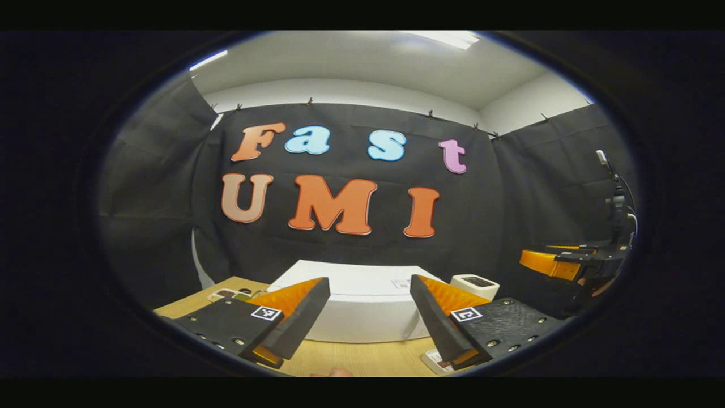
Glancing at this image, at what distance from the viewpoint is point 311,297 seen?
11.0 cm

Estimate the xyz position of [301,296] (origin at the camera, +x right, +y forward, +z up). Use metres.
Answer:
(-0.044, 0.110, -0.072)

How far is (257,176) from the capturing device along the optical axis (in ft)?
2.621

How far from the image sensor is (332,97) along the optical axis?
3.919 feet

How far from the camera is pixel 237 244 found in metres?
0.762

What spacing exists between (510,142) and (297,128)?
1.433 meters

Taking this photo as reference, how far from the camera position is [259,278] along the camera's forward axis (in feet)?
2.523

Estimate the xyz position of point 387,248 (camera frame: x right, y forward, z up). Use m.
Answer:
(0.117, 0.829, -0.220)

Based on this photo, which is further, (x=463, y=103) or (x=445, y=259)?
(x=463, y=103)

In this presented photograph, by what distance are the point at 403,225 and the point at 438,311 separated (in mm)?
770

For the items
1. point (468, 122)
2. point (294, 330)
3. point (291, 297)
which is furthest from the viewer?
point (468, 122)

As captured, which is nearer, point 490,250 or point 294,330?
point 294,330

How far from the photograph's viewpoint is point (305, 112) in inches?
34.63

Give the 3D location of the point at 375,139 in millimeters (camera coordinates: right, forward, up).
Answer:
(64, 873, 401)

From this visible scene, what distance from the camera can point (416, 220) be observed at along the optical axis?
84.6 cm

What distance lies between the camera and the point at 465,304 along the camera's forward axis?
0.088 m

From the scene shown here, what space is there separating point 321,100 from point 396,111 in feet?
2.204

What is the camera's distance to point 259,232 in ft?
2.566

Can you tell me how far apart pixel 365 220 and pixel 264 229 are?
1.626 ft

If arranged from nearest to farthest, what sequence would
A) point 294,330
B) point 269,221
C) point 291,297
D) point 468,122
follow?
1. point 294,330
2. point 291,297
3. point 269,221
4. point 468,122

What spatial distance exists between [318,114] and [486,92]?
1675 mm

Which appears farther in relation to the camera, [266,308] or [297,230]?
[297,230]

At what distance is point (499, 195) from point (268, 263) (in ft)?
4.713
